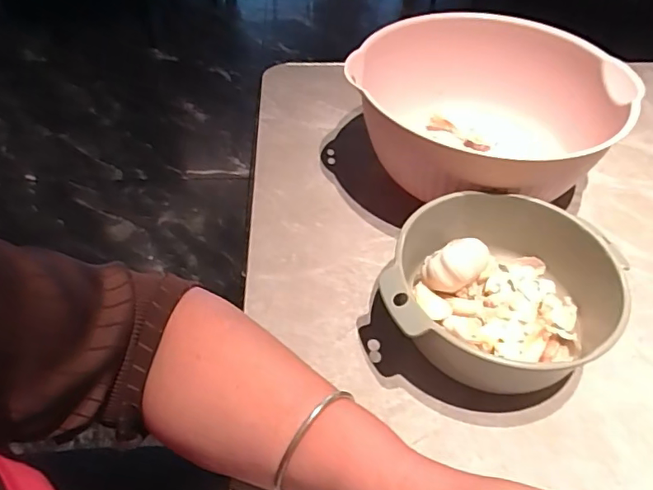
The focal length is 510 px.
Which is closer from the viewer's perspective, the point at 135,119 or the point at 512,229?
the point at 512,229

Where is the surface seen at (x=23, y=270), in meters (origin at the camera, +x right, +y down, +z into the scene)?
(-0.173, 0.015, 0.291)

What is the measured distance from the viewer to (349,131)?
602 millimetres

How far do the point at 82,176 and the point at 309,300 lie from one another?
1.423 metres

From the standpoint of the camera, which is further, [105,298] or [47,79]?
[47,79]

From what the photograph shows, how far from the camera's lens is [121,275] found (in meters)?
0.353

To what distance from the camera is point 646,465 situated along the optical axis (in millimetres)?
346

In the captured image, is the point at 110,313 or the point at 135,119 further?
the point at 135,119

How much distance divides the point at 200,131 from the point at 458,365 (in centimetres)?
164.3

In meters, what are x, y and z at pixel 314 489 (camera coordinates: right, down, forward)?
(-0.006, 0.130, 0.272)

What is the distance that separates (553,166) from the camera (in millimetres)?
400

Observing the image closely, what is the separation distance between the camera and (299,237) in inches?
19.15

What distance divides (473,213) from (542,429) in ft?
0.603

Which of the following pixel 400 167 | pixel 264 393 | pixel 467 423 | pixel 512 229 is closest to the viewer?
pixel 264 393

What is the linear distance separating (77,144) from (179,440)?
64.83 inches

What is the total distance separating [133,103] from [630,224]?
183.9 centimetres

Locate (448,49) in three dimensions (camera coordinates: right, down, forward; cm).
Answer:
(13.7, -21.8, 57.0)

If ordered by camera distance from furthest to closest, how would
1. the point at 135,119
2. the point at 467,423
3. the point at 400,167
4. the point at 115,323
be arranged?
the point at 135,119 → the point at 400,167 → the point at 467,423 → the point at 115,323

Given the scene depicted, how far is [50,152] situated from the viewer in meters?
1.661

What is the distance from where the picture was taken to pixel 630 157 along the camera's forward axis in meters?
0.573

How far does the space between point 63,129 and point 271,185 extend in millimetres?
1572

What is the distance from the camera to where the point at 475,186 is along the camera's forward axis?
0.428 meters

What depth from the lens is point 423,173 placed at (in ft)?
1.524
